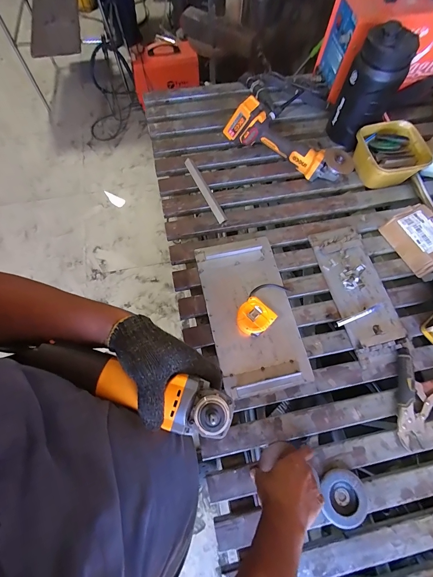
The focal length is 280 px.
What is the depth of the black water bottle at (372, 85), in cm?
77.0
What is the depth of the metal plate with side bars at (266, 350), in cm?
68.6
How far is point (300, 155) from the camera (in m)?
0.761
